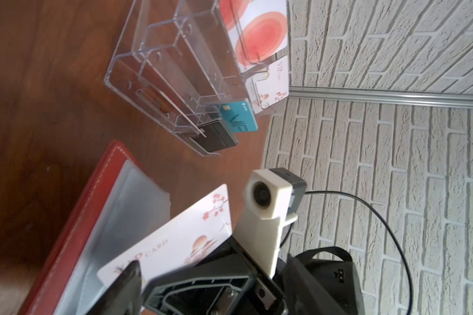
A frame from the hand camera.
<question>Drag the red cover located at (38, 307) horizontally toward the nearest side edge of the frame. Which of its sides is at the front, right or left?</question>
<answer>left</answer>
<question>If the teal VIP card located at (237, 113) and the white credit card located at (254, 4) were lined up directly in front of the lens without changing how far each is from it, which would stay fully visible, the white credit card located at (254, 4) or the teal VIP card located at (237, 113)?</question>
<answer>the white credit card</answer>
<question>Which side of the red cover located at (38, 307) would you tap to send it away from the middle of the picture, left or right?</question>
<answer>right</answer>
